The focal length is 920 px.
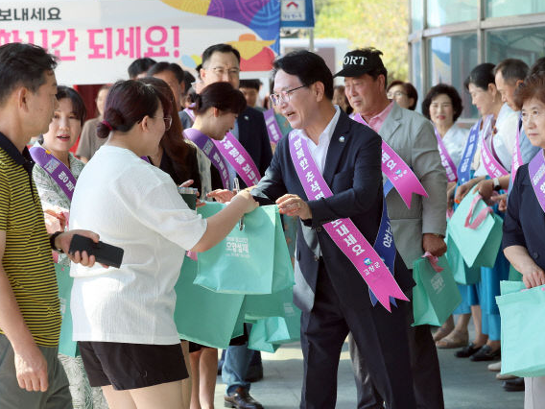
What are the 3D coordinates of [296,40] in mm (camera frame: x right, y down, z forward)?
(522, -3631, 20404)

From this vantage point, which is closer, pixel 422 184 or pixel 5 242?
pixel 5 242

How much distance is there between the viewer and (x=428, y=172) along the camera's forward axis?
443cm

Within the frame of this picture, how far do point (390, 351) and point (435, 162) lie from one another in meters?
1.13

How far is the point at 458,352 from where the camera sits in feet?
21.0

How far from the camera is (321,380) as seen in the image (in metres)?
3.78

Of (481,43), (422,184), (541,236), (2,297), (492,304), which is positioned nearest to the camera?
(2,297)

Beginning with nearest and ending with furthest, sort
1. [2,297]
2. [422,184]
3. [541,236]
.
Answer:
[2,297], [541,236], [422,184]

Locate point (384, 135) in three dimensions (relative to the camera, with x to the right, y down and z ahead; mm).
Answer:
(546, -335, 4483)

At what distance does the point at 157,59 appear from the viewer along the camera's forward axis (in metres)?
6.78

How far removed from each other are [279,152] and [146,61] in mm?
2672

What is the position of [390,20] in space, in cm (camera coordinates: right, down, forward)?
(372, -577, 2886)

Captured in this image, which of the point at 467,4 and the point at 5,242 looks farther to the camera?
the point at 467,4

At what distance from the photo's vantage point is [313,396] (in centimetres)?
378

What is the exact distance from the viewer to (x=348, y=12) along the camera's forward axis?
32.9 meters

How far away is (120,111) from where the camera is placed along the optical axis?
3141mm

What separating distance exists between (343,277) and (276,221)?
43cm

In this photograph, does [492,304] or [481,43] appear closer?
[492,304]

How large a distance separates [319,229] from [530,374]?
1.01 metres

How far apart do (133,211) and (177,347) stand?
1.65 feet

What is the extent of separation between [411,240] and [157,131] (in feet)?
5.58

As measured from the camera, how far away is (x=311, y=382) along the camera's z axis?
379 centimetres

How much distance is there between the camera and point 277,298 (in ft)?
13.6
